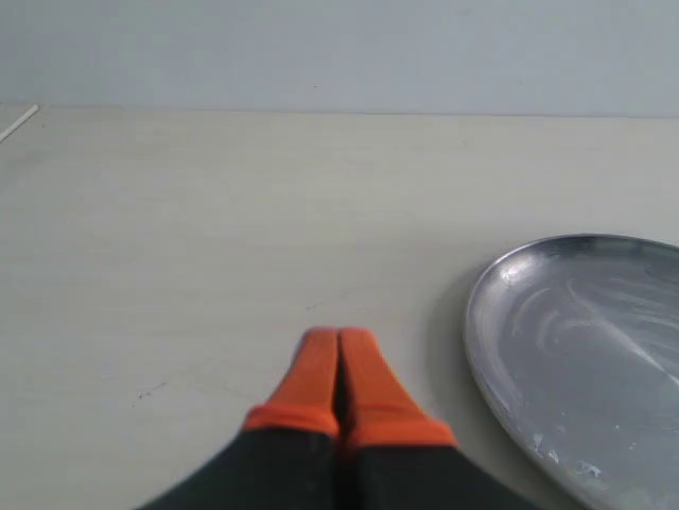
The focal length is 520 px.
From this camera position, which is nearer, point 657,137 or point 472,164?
point 472,164

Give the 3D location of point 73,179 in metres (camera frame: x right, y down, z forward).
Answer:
(-0.261, -0.052, 0.521)

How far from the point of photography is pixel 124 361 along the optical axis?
33.7 centimetres

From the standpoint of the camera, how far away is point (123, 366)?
1.098 ft

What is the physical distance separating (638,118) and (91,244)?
644mm

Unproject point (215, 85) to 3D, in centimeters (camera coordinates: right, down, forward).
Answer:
(-15.1, -18.0, 64.9)

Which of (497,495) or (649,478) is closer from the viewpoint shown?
(497,495)

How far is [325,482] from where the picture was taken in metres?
0.06

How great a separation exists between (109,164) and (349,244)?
0.925 ft

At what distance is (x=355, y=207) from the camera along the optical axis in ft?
1.60

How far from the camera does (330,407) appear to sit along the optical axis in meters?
0.09

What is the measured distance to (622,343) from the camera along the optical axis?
1.156 feet

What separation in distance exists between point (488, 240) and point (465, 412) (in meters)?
0.18

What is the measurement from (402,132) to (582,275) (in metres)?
0.29

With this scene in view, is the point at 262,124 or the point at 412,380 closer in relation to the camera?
the point at 412,380

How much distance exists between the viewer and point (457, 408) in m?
0.31

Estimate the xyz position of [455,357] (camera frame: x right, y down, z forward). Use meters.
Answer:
(0.077, 0.083, 0.343)

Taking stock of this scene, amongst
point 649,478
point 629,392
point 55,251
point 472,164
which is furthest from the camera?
point 472,164

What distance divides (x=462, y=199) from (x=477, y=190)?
25 mm

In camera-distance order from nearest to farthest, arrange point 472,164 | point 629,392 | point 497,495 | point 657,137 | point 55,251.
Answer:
point 497,495 → point 629,392 → point 55,251 → point 472,164 → point 657,137

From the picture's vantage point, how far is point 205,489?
0.06m

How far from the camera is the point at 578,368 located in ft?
1.10

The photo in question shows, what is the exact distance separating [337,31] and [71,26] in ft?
1.01
